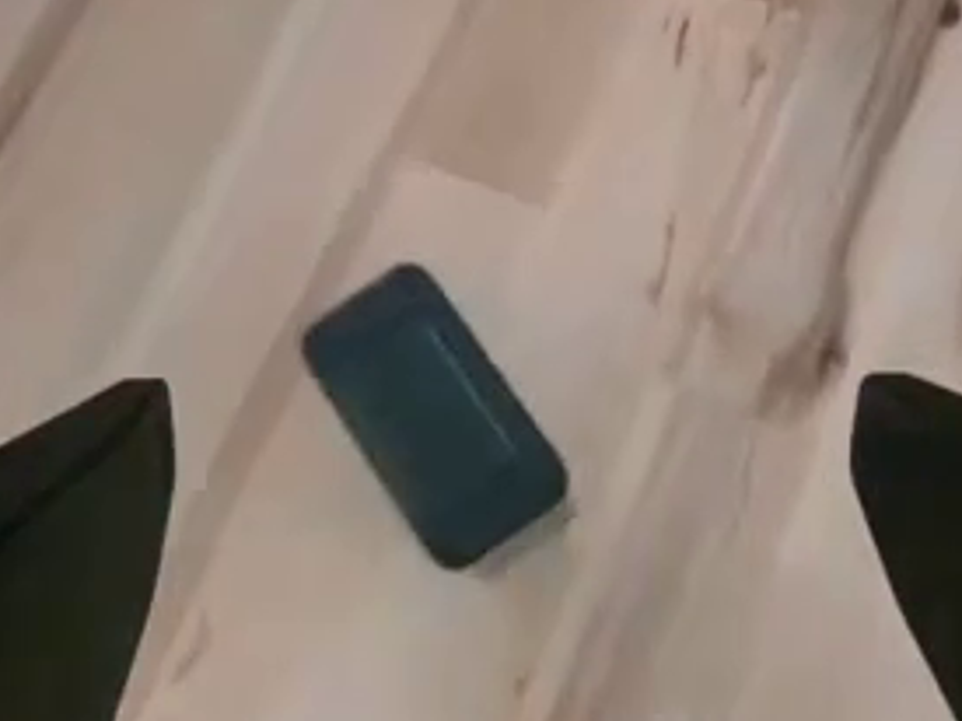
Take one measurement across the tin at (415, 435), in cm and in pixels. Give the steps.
Actual size ≈ 3.4 cm
Endpoints: (368, 467), (502, 378)
Size in the image = √((502 - 368)² + (467 - 378)²) = 161 px
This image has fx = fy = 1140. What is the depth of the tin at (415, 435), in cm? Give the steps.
Distance from the camera = focal length × actual size / size in the image = 1140 × 3.4 / 161 = 24.1 cm
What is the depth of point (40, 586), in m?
0.078
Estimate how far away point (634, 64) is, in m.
0.328
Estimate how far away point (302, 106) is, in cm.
34.0
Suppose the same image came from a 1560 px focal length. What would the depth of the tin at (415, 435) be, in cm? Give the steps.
Distance from the camera = focal length × actual size / size in the image = 1560 × 3.4 / 161 = 32.9 cm
